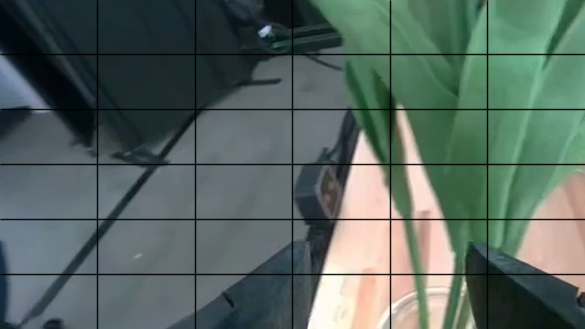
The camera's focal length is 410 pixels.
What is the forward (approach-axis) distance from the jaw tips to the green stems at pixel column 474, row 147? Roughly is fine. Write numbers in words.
three centimetres
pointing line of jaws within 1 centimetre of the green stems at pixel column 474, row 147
no
